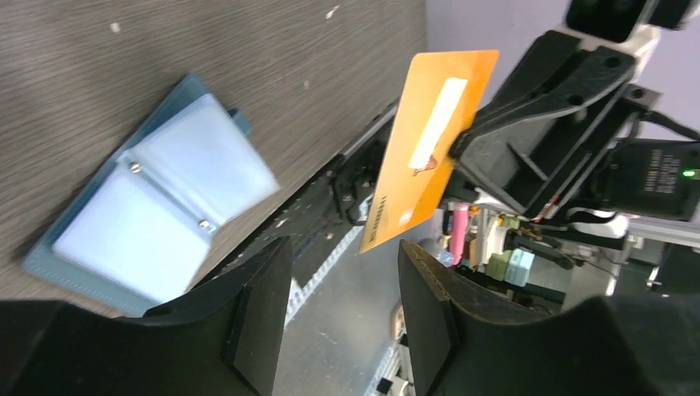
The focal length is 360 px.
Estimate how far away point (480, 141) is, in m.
0.157
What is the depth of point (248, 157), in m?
0.274
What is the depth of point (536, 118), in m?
0.172
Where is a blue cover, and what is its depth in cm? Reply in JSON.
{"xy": [98, 255], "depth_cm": 21.0}
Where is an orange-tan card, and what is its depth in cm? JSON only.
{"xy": [448, 76], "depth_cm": 12.4}
